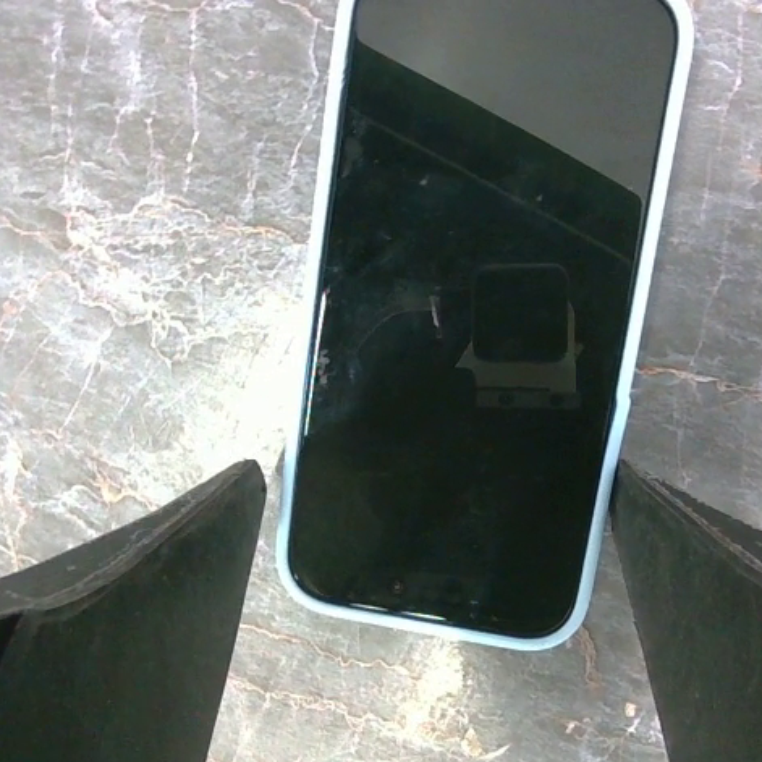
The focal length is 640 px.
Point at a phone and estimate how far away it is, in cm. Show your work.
Location: (499, 141)
Edges: (305, 285), (639, 330)
Apparent span = √((639 − 305)² + (330 − 285)²) = 337 px
Actual span ≈ 7.8 cm
Depth = focal length × actual span / apparent span = 640 × 7.8 / 337 = 14.8 cm
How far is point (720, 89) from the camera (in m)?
0.141
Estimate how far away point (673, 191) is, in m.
0.144
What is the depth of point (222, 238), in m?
0.156
